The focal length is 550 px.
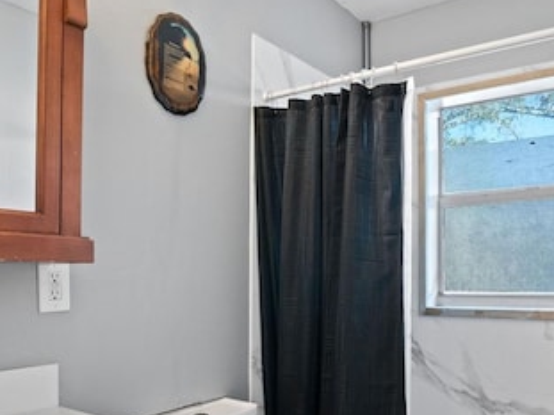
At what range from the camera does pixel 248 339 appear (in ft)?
6.35

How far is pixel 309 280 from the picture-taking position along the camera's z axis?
181 centimetres

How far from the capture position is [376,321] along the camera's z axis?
164cm

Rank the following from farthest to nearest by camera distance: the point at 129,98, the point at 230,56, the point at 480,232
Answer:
the point at 480,232
the point at 230,56
the point at 129,98

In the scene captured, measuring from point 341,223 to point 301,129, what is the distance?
38 cm

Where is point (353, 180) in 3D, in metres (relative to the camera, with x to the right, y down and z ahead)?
(0.24, -0.08, 1.72)

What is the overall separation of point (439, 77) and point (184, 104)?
1239mm

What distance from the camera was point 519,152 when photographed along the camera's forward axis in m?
2.33

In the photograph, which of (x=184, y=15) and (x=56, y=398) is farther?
(x=184, y=15)

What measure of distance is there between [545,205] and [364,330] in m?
1.09

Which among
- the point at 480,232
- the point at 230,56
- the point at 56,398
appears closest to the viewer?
the point at 56,398

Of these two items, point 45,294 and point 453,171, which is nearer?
point 45,294

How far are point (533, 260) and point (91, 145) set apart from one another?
1740 millimetres

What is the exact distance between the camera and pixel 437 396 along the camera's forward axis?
89.2 inches

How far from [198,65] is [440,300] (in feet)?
4.67

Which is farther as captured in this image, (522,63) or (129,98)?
(522,63)

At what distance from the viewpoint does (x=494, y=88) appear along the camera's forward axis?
2329mm

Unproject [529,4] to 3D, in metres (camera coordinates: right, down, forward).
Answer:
(1.05, -0.83, 2.31)

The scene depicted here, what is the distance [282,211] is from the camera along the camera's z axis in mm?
1924

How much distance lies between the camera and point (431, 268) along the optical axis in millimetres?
2439

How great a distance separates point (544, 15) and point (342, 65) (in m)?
0.87

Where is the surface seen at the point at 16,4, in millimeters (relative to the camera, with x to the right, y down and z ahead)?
(-575, -445, 1359)

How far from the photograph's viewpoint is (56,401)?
53.7 inches
